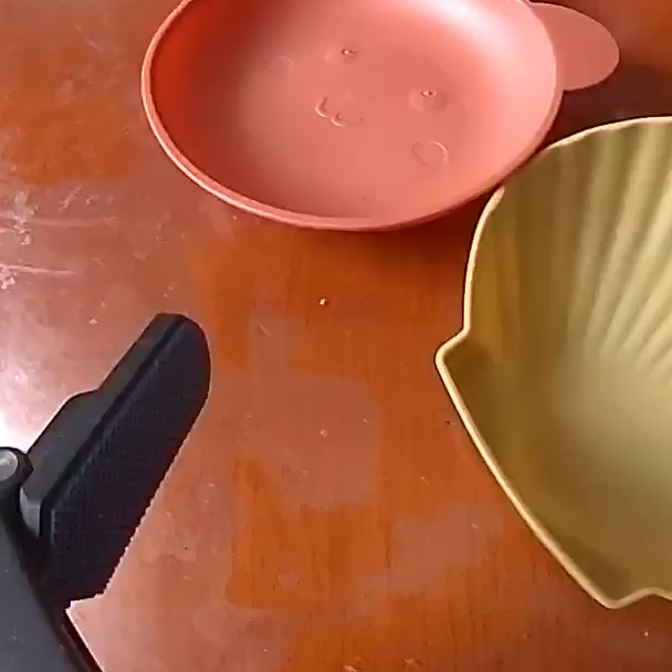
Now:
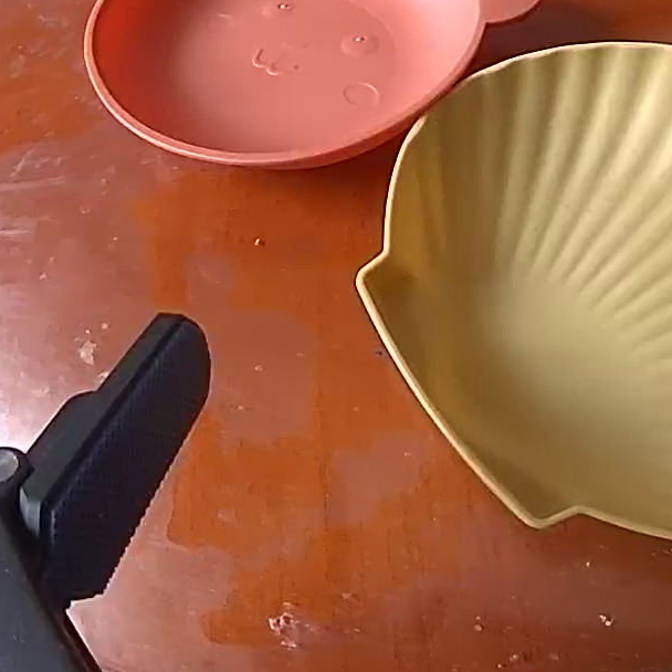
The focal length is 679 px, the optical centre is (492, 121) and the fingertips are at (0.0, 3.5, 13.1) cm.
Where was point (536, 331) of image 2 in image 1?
[607, 409]
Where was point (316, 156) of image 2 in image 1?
[389, 224]
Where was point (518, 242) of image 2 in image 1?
[590, 320]
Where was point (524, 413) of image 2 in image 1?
[595, 493]
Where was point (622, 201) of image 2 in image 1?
out of view
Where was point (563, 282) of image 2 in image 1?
[633, 360]
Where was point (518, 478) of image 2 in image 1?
[591, 558]
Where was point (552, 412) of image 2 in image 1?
[622, 492]
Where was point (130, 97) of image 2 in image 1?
[189, 141]
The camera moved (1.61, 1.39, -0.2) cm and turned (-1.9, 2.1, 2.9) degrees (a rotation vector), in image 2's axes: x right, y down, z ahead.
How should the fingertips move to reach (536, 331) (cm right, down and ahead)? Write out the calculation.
Same point in image 1: (607, 409)
Lens distortion: too large to triangulate
Depth by eye ≈ 17.1 cm
Right of the camera ≈ 1.1 cm
Down from the camera ≈ 5.5 cm
From the fingertips = (right, down, depth) − fingertips = (1.1, 5.5, 17.1) − (0.0, 3.5, 13.1) = (1.1, 2.0, 4.0) cm
Between the fingers? no
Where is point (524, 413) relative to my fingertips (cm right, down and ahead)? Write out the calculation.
Same point in image 1: (595, 493)
Lens distortion: too large to triangulate
Depth by eye ≈ 15.3 cm
Right of the camera ≈ 0.8 cm
Down from the camera ≈ 7.1 cm
From the fingertips = (right, down, depth) − fingertips = (0.8, 7.1, 15.3) − (0.0, 3.5, 13.1) = (0.8, 3.6, 2.2) cm
Between the fingers? no
